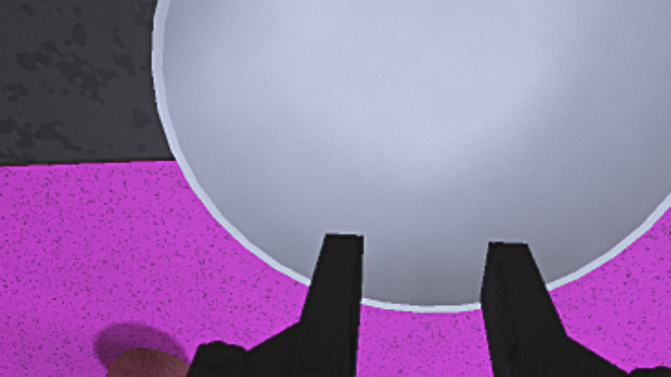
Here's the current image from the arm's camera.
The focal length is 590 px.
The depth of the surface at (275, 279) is 26.8 cm.
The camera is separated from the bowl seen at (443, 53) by 19.5 cm.
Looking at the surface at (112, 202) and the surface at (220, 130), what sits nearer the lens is the surface at (220, 130).
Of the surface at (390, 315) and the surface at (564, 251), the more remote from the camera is the surface at (390, 315).
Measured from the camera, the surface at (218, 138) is 19.3 cm away.
